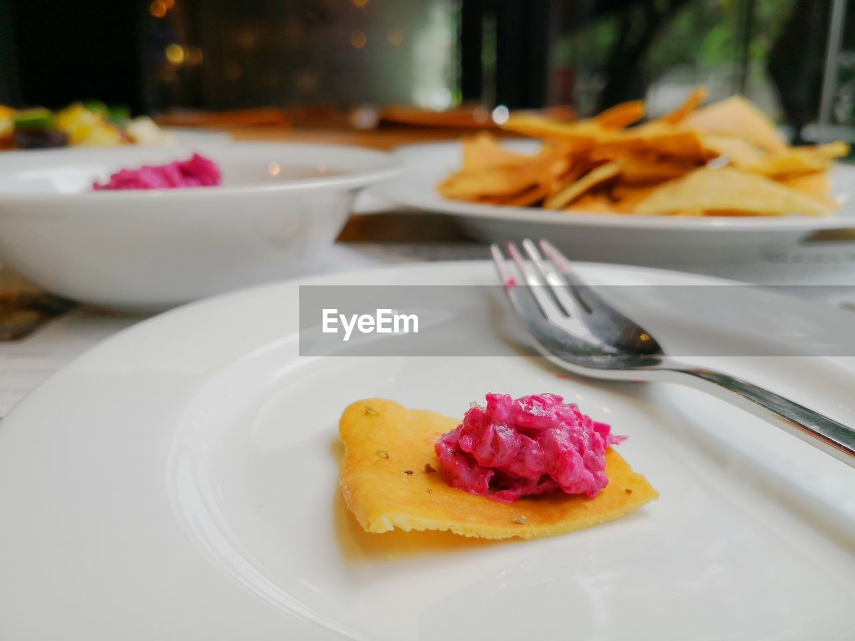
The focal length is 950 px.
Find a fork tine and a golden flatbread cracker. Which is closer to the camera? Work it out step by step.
Fork tine: pixel (535, 286), depth ~ 29.7 cm
Golden flatbread cracker: pixel (443, 506), depth ~ 19.4 cm
Depths: 19.4 < 29.7
Closer: golden flatbread cracker
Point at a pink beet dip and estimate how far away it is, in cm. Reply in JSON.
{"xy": [527, 449], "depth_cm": 20.3}
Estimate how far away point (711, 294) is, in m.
0.28
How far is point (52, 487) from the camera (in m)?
0.18
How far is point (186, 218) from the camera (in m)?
0.28
